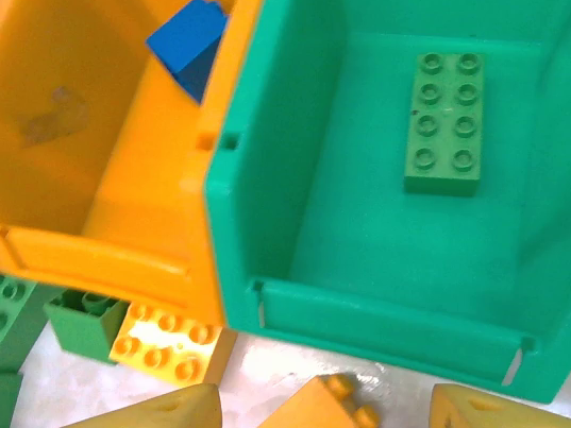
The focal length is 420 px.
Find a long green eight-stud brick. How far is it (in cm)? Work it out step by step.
Pixel: (446, 121)
Edge pixels: (441, 192), (447, 53)
Span in the image = sqrt((447 - 441)**2 + (192 - 53)**2) = 139 px
Physical span ~ 6.6 cm
Distance from the camera = focal length * physical span / span in the image = 420 * 6.6 / 139 = 19.9 cm
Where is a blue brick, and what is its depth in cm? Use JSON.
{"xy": [190, 41], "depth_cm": 20.8}
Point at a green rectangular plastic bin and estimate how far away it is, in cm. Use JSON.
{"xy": [408, 318], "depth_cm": 14.2}
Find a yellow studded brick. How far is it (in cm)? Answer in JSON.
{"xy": [169, 344], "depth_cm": 18.3}
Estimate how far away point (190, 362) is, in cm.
17.4
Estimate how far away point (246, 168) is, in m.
0.133
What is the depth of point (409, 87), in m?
0.213
